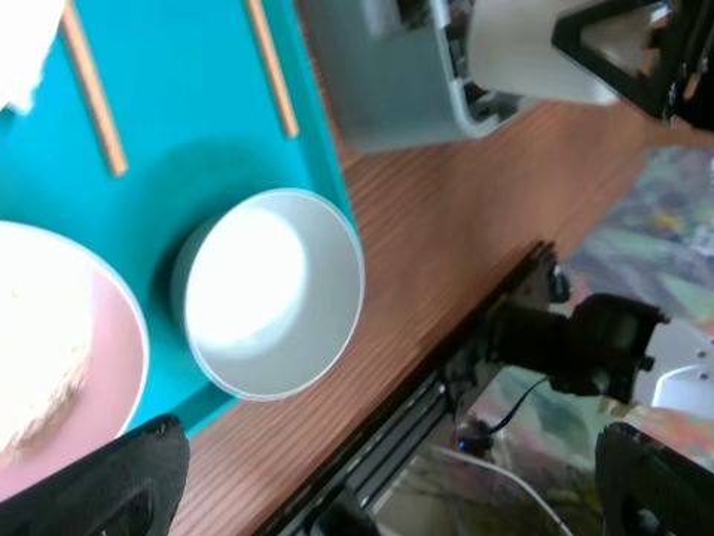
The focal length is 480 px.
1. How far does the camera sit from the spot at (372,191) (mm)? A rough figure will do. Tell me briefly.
It's roughly 380 mm from the lens.
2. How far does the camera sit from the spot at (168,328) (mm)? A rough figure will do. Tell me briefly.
It's roughly 285 mm from the lens.
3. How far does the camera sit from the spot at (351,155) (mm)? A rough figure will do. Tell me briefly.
It's roughly 362 mm from the lens.
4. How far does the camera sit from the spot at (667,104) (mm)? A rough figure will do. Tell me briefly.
It's roughly 201 mm from the lens.
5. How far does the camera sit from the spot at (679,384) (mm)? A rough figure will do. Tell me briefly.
It's roughly 344 mm from the lens.
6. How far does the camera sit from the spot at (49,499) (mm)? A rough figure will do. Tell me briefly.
It's roughly 64 mm from the lens.
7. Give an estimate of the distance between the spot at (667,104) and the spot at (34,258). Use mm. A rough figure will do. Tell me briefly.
About 279 mm, straight-line.
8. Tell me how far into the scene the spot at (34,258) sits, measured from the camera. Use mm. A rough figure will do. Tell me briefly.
The depth is 211 mm.
